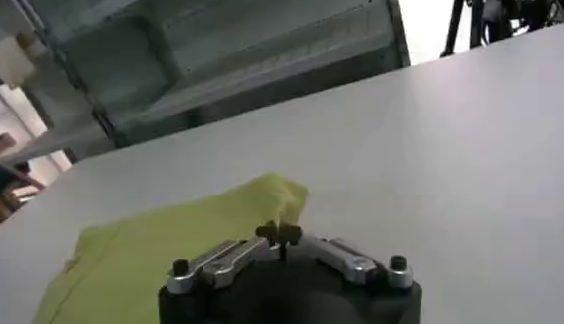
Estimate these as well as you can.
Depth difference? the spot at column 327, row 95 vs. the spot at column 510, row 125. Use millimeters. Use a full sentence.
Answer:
Taking the spot at column 510, row 125 as the reference, the spot at column 327, row 95 is farther away by 207 mm.
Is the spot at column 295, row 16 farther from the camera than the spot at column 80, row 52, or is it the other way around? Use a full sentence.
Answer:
Of the spot at column 295, row 16 and the spot at column 80, row 52, the one with the larger depth is the spot at column 295, row 16.
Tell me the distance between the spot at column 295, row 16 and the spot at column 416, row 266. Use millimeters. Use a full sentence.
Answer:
The straight-line distance between the spot at column 295, row 16 and the spot at column 416, row 266 is 1163 mm.
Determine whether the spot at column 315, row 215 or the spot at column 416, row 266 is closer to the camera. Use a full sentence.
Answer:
Of the spot at column 416, row 266 and the spot at column 315, row 215, the one nearer the lens is the spot at column 416, row 266.
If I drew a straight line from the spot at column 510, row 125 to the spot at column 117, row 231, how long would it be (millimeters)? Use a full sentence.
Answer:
distance from the spot at column 510, row 125 to the spot at column 117, row 231 is roughly 403 mm
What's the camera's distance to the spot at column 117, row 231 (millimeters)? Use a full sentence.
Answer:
The estimated depth of the spot at column 117, row 231 from the camera is 366 mm.
